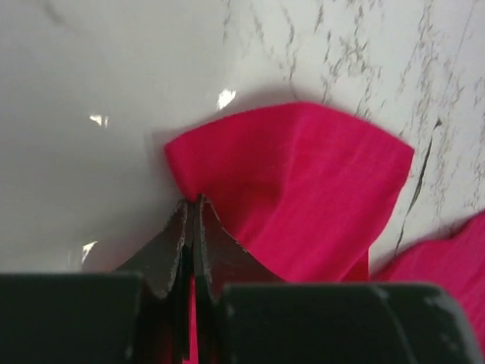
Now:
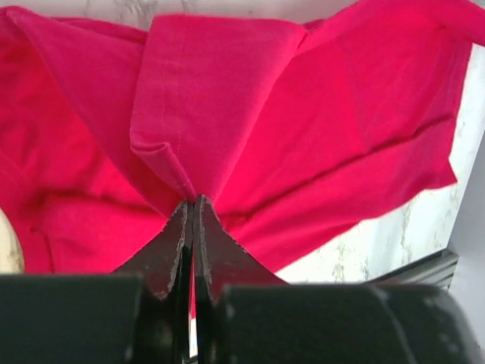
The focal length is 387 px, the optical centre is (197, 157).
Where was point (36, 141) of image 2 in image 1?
out of view
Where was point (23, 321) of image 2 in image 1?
on the gripper
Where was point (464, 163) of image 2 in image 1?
out of view
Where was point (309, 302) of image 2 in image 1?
on the gripper
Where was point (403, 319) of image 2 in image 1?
on the gripper
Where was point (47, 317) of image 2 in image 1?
on the gripper
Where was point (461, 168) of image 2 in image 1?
out of view
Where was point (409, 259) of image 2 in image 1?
out of view
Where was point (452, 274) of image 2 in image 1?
out of view
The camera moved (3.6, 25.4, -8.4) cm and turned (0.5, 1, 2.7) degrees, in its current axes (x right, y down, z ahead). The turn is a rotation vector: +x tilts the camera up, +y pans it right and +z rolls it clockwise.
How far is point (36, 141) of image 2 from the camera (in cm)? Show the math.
Same point in image 1: out of view, so can't triangulate
Estimated depth: about 26.7 cm
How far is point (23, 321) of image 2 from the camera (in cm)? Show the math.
Same point in image 1: it moves with the camera, so can't triangulate
Estimated depth: about 3.2 cm
